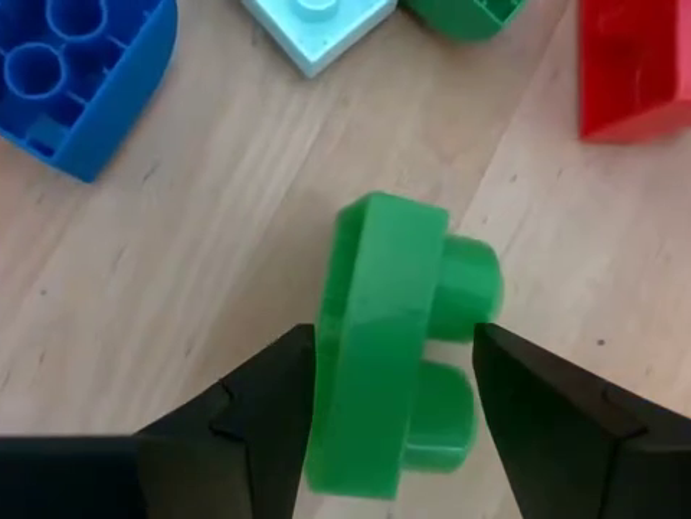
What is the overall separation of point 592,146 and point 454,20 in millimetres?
58

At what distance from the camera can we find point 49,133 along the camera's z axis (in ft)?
0.341

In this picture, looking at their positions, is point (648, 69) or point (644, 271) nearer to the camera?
point (648, 69)

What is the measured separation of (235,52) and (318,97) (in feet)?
0.086

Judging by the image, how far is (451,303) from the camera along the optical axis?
0.106 m

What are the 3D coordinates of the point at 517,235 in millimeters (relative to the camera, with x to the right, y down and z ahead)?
(50, -7, 136)

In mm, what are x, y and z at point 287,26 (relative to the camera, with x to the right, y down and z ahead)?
(-15, -60, 119)

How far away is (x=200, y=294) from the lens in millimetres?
123

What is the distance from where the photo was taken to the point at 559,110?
0.460 feet

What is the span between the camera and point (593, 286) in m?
0.137

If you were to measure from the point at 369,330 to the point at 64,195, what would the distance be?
0.290 feet

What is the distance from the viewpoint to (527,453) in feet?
0.261

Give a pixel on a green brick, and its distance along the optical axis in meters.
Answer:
(383, 339), 0.096 meters

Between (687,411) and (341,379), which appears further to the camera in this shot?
(687,411)

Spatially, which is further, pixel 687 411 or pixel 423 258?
pixel 687 411

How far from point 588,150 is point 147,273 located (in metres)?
0.133

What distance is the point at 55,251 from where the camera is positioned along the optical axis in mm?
120

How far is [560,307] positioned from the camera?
0.135 meters
